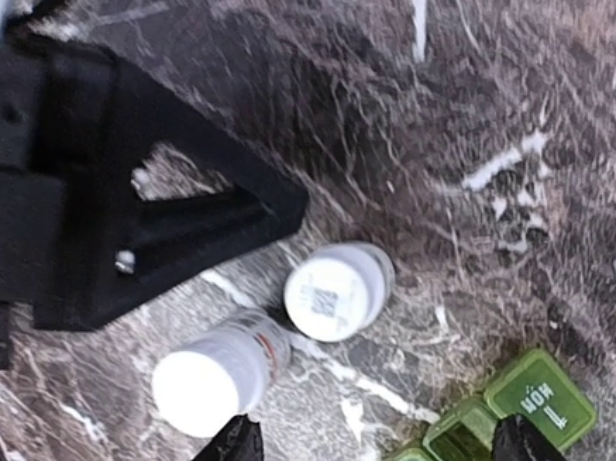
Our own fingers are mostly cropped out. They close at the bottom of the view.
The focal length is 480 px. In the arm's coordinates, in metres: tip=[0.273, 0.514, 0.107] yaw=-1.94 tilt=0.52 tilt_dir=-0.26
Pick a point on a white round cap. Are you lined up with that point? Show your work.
White round cap: pixel (196, 395)
Going straight down, the gripper lands at: (393, 342)
Gap right in the image ≈ -0.057 m
Gap up in the image ≈ -0.006 m
Image right, in the arm's axes = (cos(yaw), sin(yaw)) = (cos(-1.94), sin(-1.94)) = (-0.361, -0.933)
Image up, in the arm's axes = (-sin(yaw), cos(yaw)) = (0.933, -0.361)
Move = gap right * image right + gap up * image up = -0.057 * (-0.361, -0.933) + (-0.006) * (0.933, -0.361) = (0.015, 0.055) m
New position = tip + move = (0.273, 0.514) + (0.015, 0.055) = (0.288, 0.569) m
Distance to move = sqrt(0.015^2 + 0.055^2) = 0.057 m
Lined up (within 0.02 m)? 0.057 >= 0.02, so no
